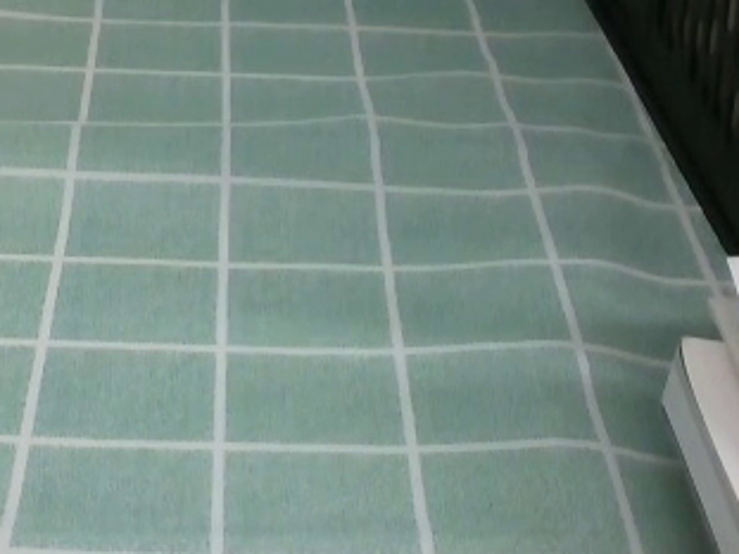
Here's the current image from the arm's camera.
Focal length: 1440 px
What's the depth to the spot at pixel <483, 364>? Reply in plain English.
388 mm, roughly.
What's the depth to the spot at pixel <243, 529>? Reply in plain English.
332 mm, roughly.
What's the depth to the spot at pixel <72, 250>? Reply in plain English.
417 mm, roughly.
